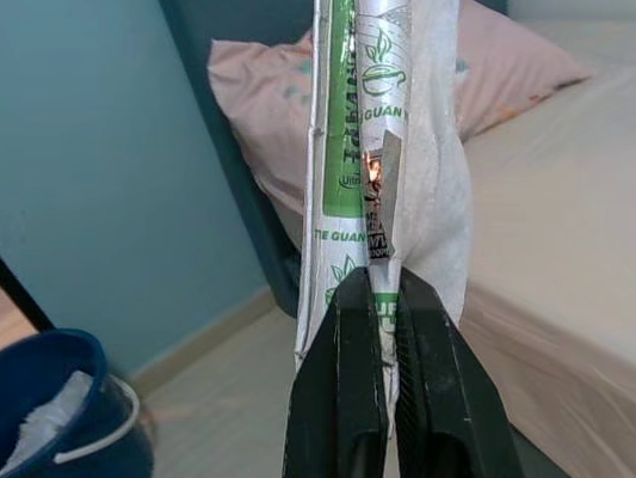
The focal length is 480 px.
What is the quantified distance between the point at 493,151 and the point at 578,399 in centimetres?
42.4

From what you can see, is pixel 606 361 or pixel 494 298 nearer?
pixel 606 361

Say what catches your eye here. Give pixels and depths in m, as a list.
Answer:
- blue bin (37, 431): 0.933 m
- wrapper (381, 146): 0.100 m

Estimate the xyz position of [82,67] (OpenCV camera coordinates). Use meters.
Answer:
(-0.395, -0.289, 0.815)

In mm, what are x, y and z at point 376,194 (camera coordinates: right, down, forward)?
(12, -9, 99)

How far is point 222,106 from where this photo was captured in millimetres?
823

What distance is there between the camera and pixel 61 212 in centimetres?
88.3

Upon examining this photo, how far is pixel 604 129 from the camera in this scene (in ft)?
2.485

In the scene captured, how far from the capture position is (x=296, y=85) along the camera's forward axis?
78.0cm

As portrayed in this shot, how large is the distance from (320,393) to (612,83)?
99.3cm

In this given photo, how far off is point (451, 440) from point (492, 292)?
52.0 cm

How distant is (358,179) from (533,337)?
1.559ft

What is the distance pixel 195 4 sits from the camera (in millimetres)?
804

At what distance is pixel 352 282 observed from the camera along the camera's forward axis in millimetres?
95

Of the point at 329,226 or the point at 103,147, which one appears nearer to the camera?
the point at 329,226

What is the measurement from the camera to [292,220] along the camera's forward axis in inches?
35.44

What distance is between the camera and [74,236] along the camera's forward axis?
2.991 ft

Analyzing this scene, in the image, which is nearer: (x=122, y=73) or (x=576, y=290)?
(x=576, y=290)
